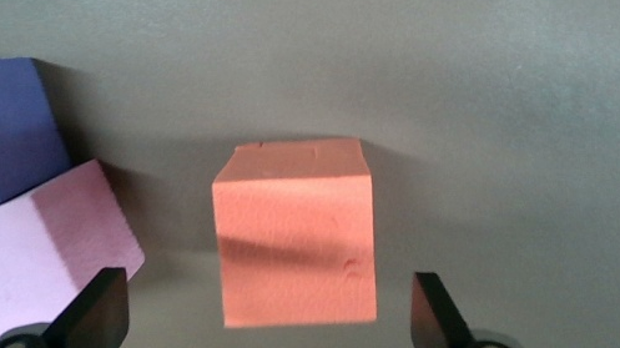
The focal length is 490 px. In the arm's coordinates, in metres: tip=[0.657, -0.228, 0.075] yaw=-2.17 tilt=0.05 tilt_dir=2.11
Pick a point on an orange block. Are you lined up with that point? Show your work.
Orange block: pixel (292, 201)
Where the gripper would land: (275, 268)
Gap right in the image ≈ 0.007 m
Gap up in the image ≈ 0.027 m
Image right, in the arm's axes = (cos(yaw), sin(yaw)) = (cos(-2.17), sin(-2.17)) = (-0.564, -0.826)
Image up, in the arm's axes = (-sin(yaw), cos(yaw)) = (0.826, -0.564)
Move = gap right × image right + gap up × image up = 0.007 × (-0.564, -0.826) + 0.027 × (0.826, -0.564) = (0.018, -0.021) m
Goal = tip + move = (0.657, -0.228) + (0.018, -0.021) = (0.675, -0.249) m
Length of the move = √(0.018² + (-0.021)²) = 0.028 m
Lined up (within 0.02 m)? 0.028 ≥ 0.02, so no
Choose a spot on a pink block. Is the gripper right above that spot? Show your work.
Pink block: pixel (6, 267)
Where the gripper would land: (275, 268)
Gap right in the image ≈ -0.108 m
Gap up in the image ≈ -0.002 m
Image right, in the arm's axes = (cos(yaw), sin(yaw)) = (cos(-2.17), sin(-2.17)) = (-0.564, -0.826)
Image up, in the arm's axes = (-sin(yaw), cos(yaw)) = (0.826, -0.564)
Move = gap right × image right + gap up × image up = -0.108 × (-0.564, -0.826) + (-0.002) × (0.826, -0.564) = (0.059, 0.090) m
Goal = tip + move = (0.657, -0.228) + (0.059, 0.090) = (0.716, -0.138) m
Length of the move = √(0.059² + 0.090²) = 0.108 m
Lined up (within 0.02 m)? 0.108 ≥ 0.02, so no
